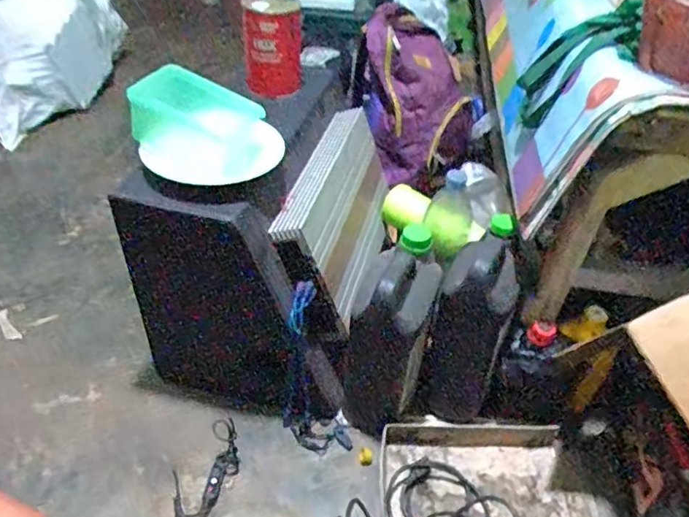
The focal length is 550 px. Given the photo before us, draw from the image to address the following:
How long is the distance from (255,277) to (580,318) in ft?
1.780

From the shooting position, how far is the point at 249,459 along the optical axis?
92.3 cm

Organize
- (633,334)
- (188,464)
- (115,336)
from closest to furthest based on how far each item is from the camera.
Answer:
(633,334) → (188,464) → (115,336)

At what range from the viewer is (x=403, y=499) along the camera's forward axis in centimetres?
85.6

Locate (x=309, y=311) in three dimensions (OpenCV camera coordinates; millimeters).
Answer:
(-57, 88, 912)

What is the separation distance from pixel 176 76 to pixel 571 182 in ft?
1.867

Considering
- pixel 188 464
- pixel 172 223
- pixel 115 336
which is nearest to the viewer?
pixel 172 223

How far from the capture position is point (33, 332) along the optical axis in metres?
1.115

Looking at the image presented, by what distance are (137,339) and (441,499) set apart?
0.626m

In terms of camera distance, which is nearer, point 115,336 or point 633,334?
point 633,334

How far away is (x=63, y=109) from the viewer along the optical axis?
183.0 cm

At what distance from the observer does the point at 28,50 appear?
5.690ft

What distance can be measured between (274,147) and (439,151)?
0.541 metres

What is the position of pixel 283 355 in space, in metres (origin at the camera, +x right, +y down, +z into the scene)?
(-0.104, 0.169, 0.952)

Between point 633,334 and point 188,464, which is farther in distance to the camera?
point 188,464

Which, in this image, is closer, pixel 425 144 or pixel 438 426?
pixel 438 426

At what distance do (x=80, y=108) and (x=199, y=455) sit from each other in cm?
137.1

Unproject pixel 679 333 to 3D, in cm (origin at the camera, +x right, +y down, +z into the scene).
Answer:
(39.9, 8.9, 64.0)

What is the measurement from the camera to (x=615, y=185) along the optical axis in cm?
72.8

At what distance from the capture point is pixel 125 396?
99.3 cm

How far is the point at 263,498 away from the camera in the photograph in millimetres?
877

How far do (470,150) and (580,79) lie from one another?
0.545 meters

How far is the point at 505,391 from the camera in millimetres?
933
